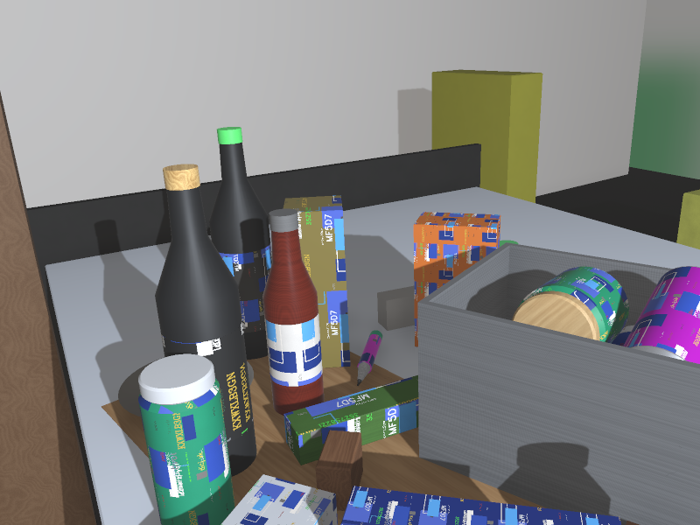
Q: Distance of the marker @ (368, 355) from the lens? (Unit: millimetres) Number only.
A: 802
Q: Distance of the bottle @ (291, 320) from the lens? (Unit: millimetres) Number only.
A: 669
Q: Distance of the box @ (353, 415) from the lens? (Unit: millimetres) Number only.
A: 644
